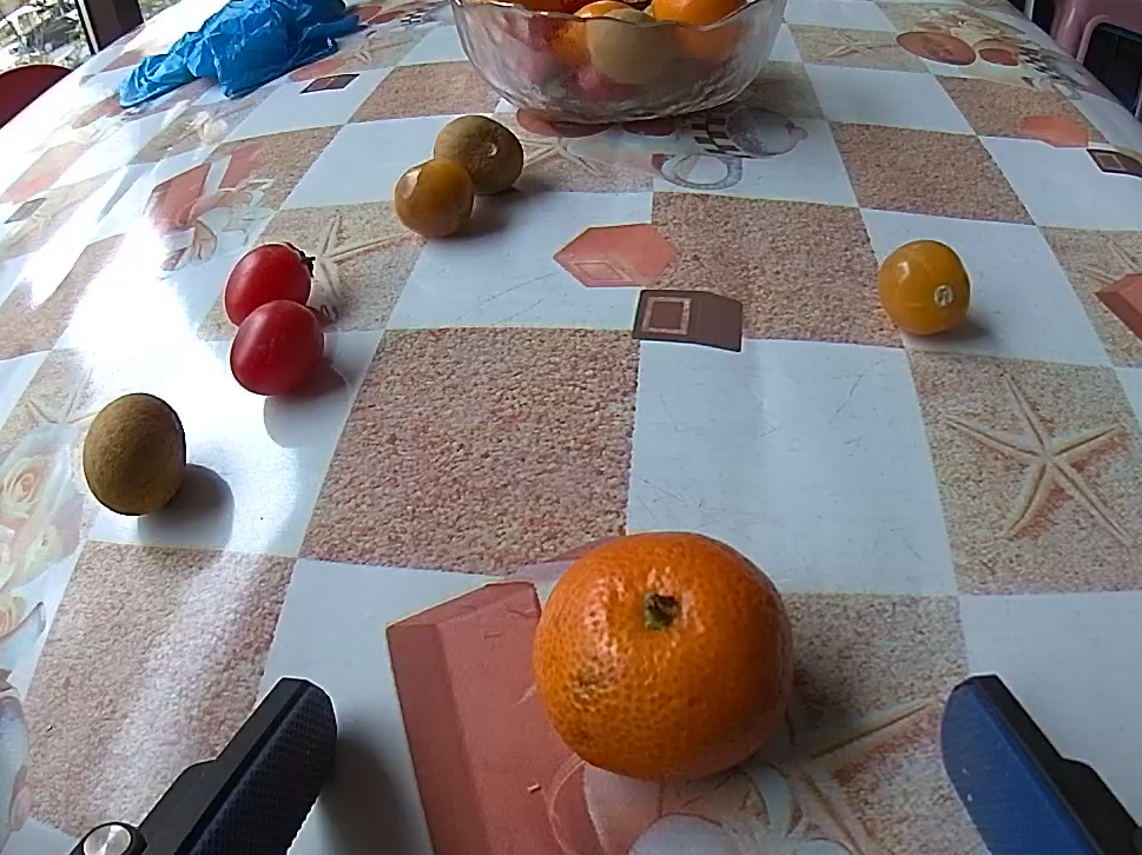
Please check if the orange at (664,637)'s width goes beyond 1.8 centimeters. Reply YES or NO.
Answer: YES
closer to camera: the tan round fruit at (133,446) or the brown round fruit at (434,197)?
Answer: The tan round fruit
